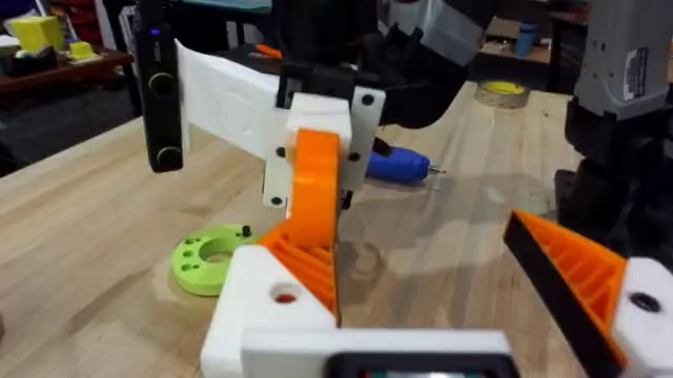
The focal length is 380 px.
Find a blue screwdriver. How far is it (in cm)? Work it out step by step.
Pixel: (405, 167)
Edges: (404, 182), (409, 149)
Size in the image = √((409 − 404)² + (182 − 149)²) = 33 px
Real size ≈ 4.5 cm
Distance = focal length × real size ÷ size in the image = 380 × 4.5 ÷ 33 = 51.8 cm
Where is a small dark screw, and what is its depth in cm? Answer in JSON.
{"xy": [644, 299], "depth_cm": 9.9}
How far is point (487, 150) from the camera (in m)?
0.615
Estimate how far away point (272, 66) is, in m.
0.794
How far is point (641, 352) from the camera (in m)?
0.087
